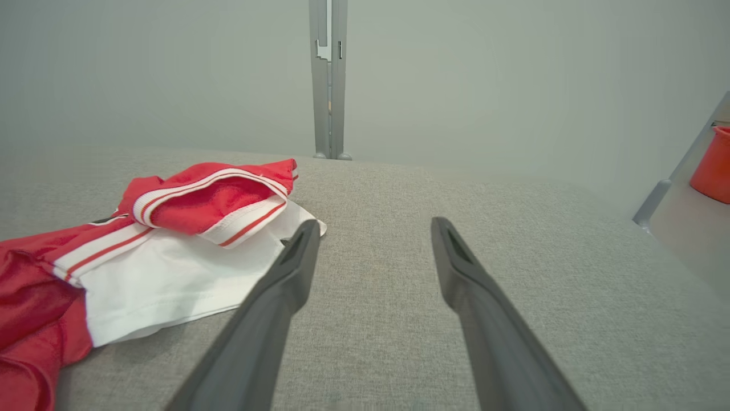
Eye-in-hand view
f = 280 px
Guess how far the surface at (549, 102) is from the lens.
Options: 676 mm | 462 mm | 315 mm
676 mm
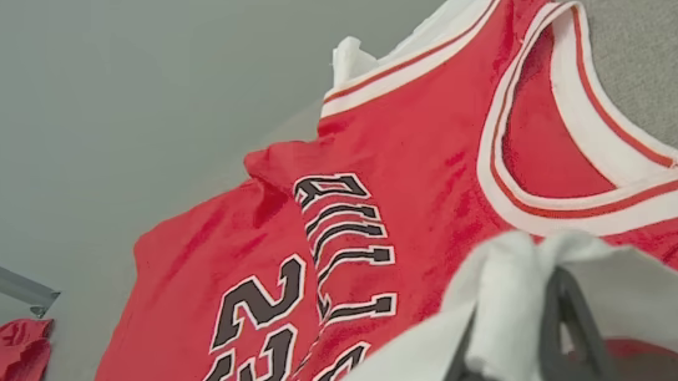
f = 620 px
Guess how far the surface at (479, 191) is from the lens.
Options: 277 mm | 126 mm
277 mm
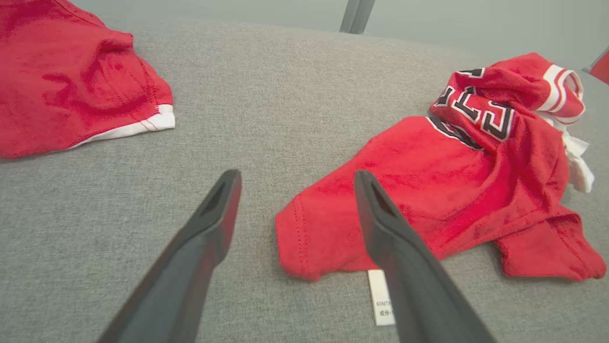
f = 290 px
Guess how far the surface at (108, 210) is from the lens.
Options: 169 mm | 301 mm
169 mm
